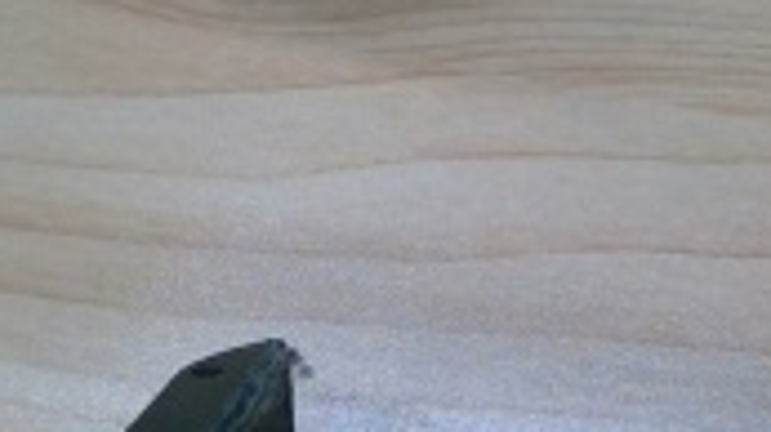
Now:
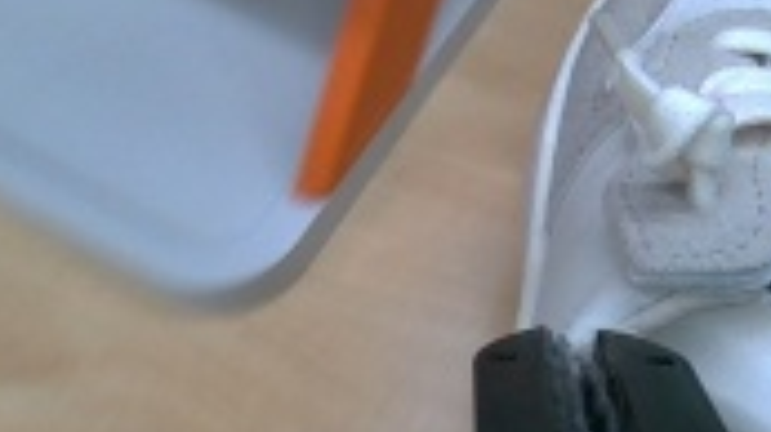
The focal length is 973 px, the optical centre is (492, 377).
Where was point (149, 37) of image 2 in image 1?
out of view
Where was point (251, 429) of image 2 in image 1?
out of view
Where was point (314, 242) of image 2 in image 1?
out of view
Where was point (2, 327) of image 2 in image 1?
out of view
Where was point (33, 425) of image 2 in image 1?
out of view
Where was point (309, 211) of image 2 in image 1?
out of view
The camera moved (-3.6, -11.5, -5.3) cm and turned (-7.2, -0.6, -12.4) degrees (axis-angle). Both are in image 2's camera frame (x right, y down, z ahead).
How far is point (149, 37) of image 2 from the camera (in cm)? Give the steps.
In image 1: out of view, so can't triangulate
Estimated depth: about 21.6 cm
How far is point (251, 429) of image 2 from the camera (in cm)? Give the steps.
In image 1: out of view, so can't triangulate
Estimated depth: about 19.5 cm
